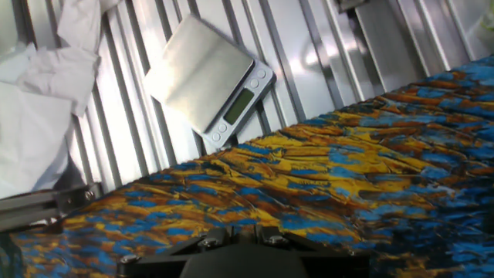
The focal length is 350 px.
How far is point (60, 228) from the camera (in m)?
0.443
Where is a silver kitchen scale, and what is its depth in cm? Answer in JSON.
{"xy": [208, 80], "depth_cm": 37.8}
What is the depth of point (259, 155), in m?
0.373
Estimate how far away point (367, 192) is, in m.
0.339
